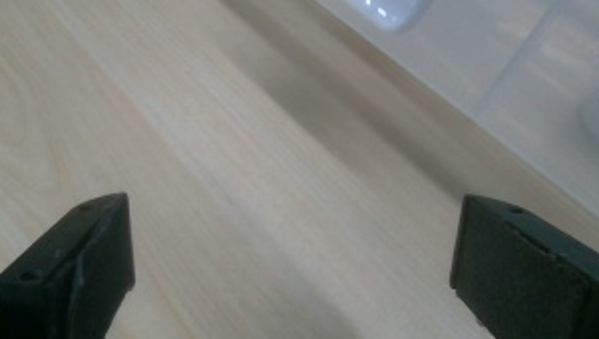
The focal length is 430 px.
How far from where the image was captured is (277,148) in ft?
0.59

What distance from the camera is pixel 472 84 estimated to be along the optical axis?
0.20 metres

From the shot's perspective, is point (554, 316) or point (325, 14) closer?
point (554, 316)

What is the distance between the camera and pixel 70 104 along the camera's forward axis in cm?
18.0

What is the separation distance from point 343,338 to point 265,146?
0.260ft

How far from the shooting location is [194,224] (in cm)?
15.9

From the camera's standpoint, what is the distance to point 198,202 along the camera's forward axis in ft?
0.54

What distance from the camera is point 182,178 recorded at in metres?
0.17

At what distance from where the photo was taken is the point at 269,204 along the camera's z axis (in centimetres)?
16.6

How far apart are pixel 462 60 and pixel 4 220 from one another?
0.21m

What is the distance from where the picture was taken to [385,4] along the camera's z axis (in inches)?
5.60

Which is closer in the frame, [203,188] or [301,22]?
[203,188]

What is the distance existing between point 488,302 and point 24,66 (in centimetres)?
20.4

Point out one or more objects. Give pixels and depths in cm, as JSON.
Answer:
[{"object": "box wall", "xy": [528, 58], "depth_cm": 21.5}]

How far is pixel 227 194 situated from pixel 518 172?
11.7 centimetres

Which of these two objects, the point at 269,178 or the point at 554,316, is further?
the point at 269,178

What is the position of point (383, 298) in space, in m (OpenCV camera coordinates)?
(0.029, 0.045, 0.154)

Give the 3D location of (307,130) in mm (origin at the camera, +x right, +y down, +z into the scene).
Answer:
(3, -16, 185)
